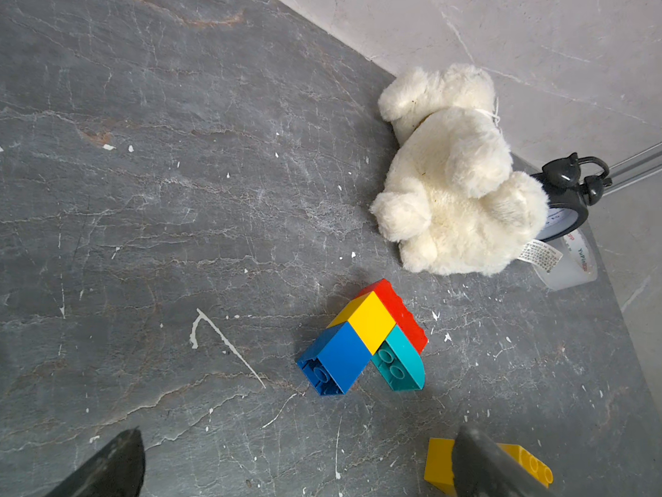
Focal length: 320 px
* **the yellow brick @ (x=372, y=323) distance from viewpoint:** 25.0 cm
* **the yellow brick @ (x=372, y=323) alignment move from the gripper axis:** right: 5.9 cm; down: 6.0 cm
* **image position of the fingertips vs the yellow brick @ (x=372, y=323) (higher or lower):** lower
